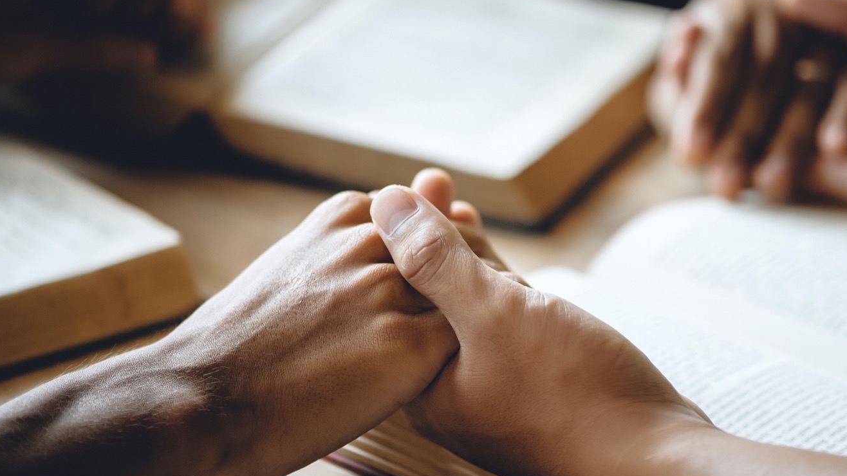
* **the open book at (x=422, y=68) depth from viewpoint (inches):** 24.6
